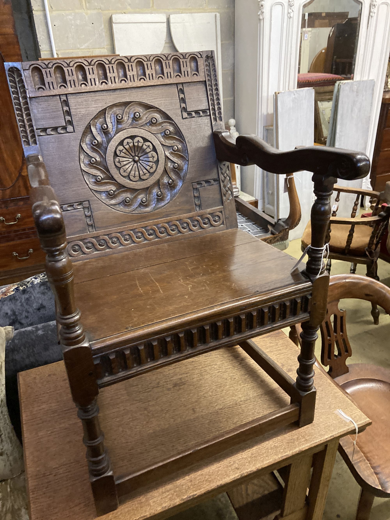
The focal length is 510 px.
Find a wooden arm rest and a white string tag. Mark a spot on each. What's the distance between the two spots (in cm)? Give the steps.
Wooden arm rest: pixel (292, 158), depth ≈ 120.5 cm
White string tag: pixel (354, 424), depth ≈ 129.7 cm
Gap across the image ≈ 67.6 cm
Depth gap = 129.7 - 120.5 = 9.2 cm
Distance = √(gap across the image² + depth gap²) = √(67.6² + 9.2²) = 68.2 cm
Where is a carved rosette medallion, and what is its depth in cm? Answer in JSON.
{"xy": [133, 157], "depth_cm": 145.8}
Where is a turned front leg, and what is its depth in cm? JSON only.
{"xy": [316, 295], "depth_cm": 121.5}
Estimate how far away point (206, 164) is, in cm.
154.3
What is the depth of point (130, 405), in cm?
138.7
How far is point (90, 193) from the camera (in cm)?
142.1
